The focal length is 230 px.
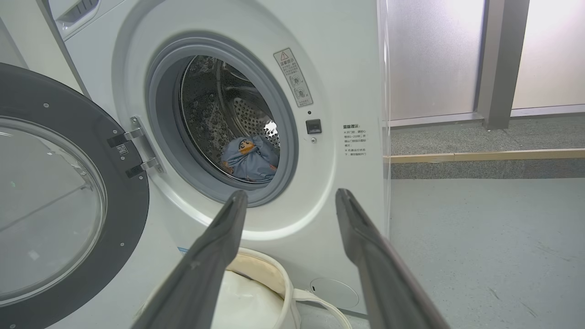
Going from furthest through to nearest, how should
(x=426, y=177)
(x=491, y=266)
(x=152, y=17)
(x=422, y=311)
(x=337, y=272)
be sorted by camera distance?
(x=426, y=177), (x=491, y=266), (x=337, y=272), (x=152, y=17), (x=422, y=311)

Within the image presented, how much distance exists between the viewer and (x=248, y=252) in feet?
1.705

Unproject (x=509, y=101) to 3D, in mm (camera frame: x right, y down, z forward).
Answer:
(912, -257, 896)

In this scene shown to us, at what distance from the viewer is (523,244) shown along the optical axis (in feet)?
1.962

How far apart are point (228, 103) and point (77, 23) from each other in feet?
1.442

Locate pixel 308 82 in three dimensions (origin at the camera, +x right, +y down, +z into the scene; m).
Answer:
(0.024, -0.112, 0.312)

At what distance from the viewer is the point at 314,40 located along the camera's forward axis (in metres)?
0.269

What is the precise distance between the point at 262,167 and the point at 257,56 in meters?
0.269

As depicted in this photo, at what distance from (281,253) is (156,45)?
463mm

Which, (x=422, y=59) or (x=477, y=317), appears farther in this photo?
(x=422, y=59)

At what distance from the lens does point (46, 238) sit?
0.369 metres

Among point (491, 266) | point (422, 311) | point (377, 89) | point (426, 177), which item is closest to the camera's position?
point (422, 311)

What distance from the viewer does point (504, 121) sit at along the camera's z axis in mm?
936

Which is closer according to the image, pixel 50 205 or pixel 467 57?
pixel 50 205

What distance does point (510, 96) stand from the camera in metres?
0.886

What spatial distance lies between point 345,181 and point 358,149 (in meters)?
0.058

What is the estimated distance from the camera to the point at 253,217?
499mm

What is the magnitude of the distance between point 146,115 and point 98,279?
34.9cm

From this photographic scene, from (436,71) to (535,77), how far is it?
1.278 feet

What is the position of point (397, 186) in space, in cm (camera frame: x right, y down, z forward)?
(44.8, 9.9, 94.1)

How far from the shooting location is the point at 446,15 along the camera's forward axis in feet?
2.940

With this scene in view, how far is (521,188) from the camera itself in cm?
77.9

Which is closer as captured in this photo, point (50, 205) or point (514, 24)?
point (50, 205)
